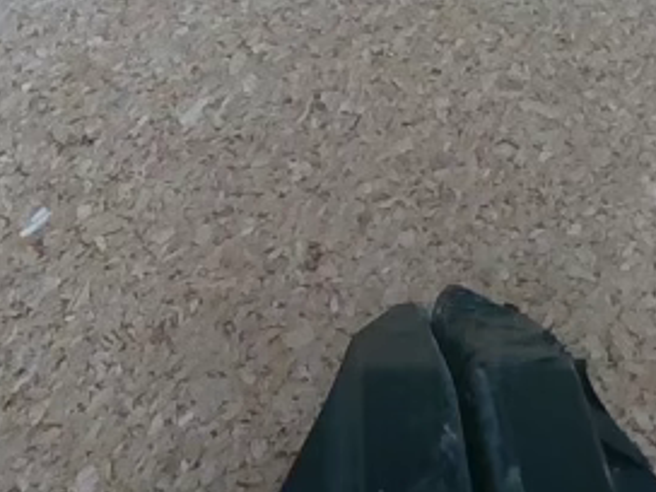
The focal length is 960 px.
The estimated depth of the spot at pixel (285, 437) from the camera is 0.10 m.
The distance separating the spot at pixel (37, 319) and the spot at pixel (377, 302) is roughly 0.04 m.
Straight-line distance, the spot at pixel (326, 252) to the spot at pixel (531, 131): 0.03 m.
From the lens, the spot at pixel (384, 194) is about 0.12 m away.
Looking through the camera, the spot at pixel (326, 252) is about 0.12 m away.
The distance from the camera to the spot at pixel (377, 302) comes out to 0.11 m.
The estimated depth of the spot at pixel (37, 319) from the camera is 0.11 m.
Seen from the camera, the spot at pixel (341, 271) lies at a depth of 0.11 m.
